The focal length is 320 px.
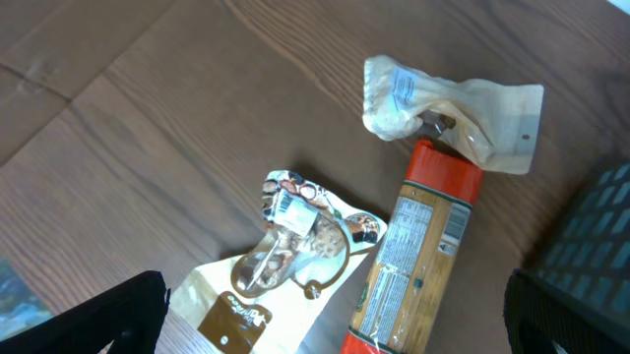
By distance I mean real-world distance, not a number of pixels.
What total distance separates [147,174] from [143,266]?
0.12 meters

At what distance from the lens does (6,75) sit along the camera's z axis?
1.226ft

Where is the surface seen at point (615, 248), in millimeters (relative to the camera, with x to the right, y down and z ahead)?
(244, 58, 258)

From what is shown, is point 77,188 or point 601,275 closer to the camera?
point 601,275

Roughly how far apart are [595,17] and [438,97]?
277mm

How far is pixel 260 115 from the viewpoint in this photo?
433 millimetres

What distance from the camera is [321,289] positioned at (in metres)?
0.38

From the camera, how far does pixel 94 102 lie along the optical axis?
450mm

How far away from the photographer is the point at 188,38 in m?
0.46

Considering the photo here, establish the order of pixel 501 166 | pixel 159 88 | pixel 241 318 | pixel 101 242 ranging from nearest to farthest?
pixel 501 166 < pixel 241 318 < pixel 101 242 < pixel 159 88

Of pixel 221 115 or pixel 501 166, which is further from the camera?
pixel 221 115

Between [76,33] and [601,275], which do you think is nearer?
[601,275]

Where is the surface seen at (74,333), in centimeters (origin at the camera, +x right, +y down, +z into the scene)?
(-5.0, 3.2, 6.5)

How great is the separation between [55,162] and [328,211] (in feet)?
1.26

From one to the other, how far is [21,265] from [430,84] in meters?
0.57

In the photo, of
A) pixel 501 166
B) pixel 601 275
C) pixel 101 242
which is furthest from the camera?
pixel 101 242

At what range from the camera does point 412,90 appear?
1.212ft

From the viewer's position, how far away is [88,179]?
43.1cm

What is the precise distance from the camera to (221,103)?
1.440 ft

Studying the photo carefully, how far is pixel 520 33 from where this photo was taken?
433mm

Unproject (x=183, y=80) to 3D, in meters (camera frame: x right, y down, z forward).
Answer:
(-0.188, -0.138, 0.448)

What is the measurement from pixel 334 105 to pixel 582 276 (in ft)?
1.04

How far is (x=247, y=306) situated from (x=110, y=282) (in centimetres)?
18.7
